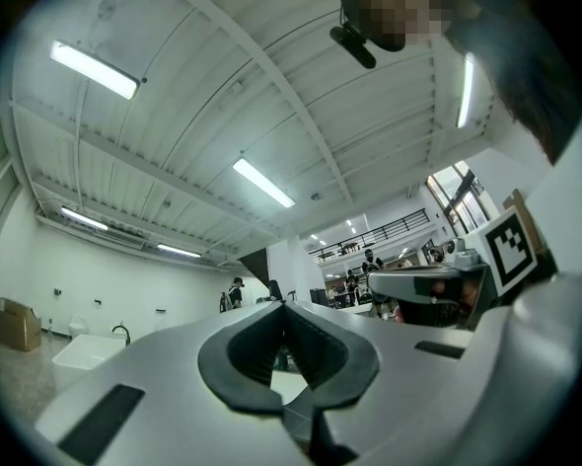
(1) So how far is the spot at pixel column 213, row 158 from the spot at pixel column 191, row 266, in m?
Solution: I get 3.84 m.
(2) What's the camera depth reading for the spot at pixel column 213, row 158, in m?
Solution: About 1.67 m from the camera.
(3) how far is it the spot at pixel column 361, row 183 to the spot at pixel column 293, row 97
Give it in m.
Solution: About 2.05 m apart.
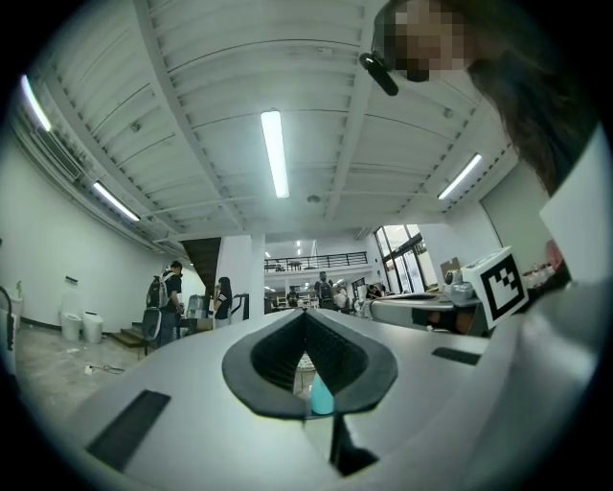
(4) So how far is the spot at pixel column 238, row 205 from the spot at pixel column 312, row 119, in m?
Solution: I get 1.93 m.
(5) What's the camera depth reading for the spot at pixel column 391, row 228, in m?
Solution: About 5.75 m from the camera.
(6) how far is it the spot at pixel column 183, row 198 to the spot at pixel column 397, row 229
Give it in m.
Solution: About 7.02 m apart.
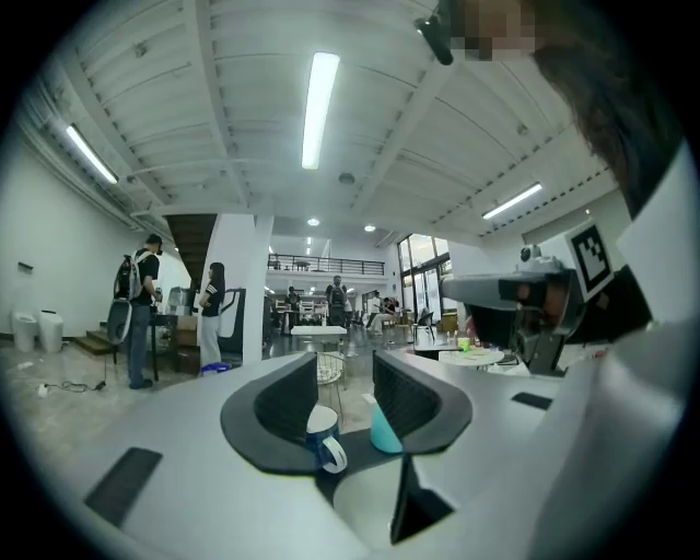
(7) So how far is the spot at pixel column 388, row 189 from the spot at pixel column 305, row 331, in m?
Solution: I get 2.40 m.
(8) What's the camera depth reading for the spot at pixel column 282, row 229, in m?
Solution: About 4.62 m from the camera.
(9) how far is it the spot at pixel column 228, row 282 to the spot at pixel column 282, row 229
Give it in m.
Solution: About 2.78 m apart.
